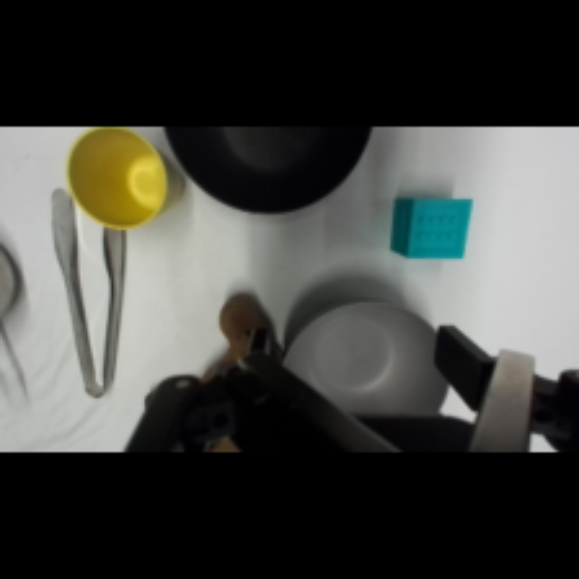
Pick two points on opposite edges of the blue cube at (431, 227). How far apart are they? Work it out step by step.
Real size ~ 5.2 cm
Edges: (431, 200), (431, 257)
Size in the image = 257 - 200 = 57 px
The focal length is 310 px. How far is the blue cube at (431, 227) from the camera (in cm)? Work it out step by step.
Depth = focal length * real size / size in the image = 310 * 5.2 / 57 = 28.3 cm
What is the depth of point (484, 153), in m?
0.319
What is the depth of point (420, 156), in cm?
31.9
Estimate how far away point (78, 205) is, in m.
0.252
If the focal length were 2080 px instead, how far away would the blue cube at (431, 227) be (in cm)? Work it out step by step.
Depth = focal length * real size / size in the image = 2080 * 5.2 / 57 = 189.8 cm
